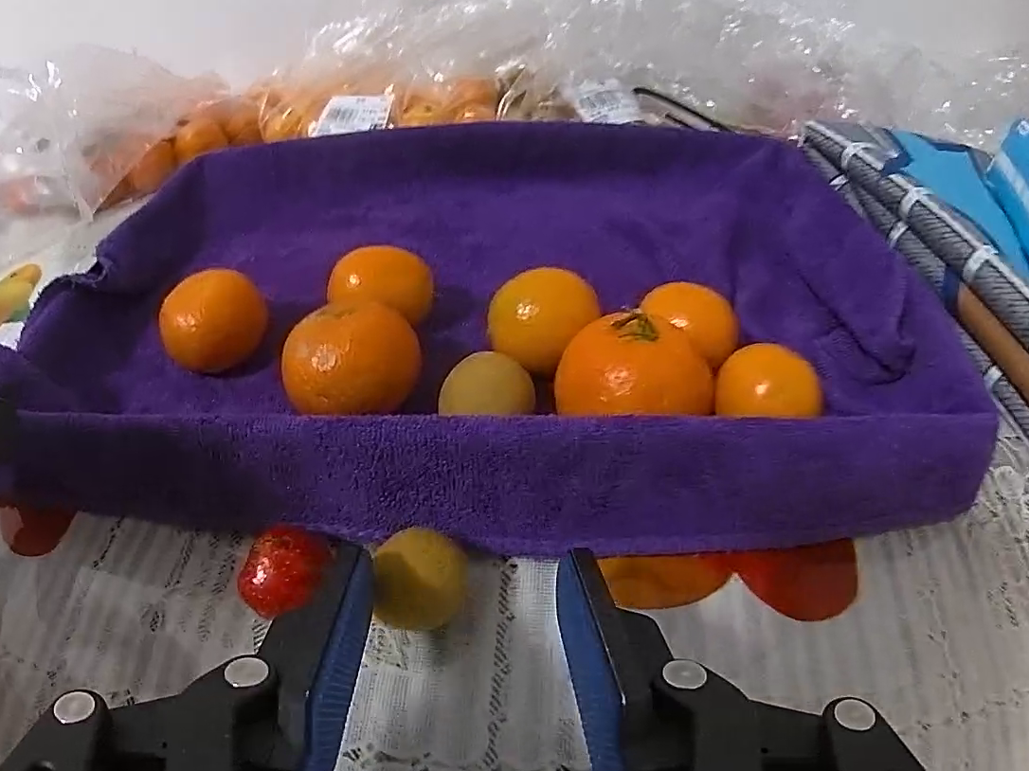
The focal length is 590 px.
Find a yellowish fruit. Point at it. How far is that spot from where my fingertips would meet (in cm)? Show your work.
Where the fingertips would meet: pixel (468, 576), depth ≈ 12.9 cm
Yellowish fruit: pixel (418, 566), depth ≈ 12.7 cm
Ahead = object depth - fingertip depth = 12.7 - 12.9 = -0.2 cm
Right of the fingertips ≈ -1.1 cm
Down from the fingertips ≈ -0.3 cm
Total distance = √(ahead² + right² + down²) = √((-0.2)² + (-1.1)² + (-0.3)²) = 1.2 cm
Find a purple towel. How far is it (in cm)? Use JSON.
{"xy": [129, 434], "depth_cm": 14.1}
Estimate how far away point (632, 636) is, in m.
0.084
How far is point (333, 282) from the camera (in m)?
0.195
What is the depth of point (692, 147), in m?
0.260
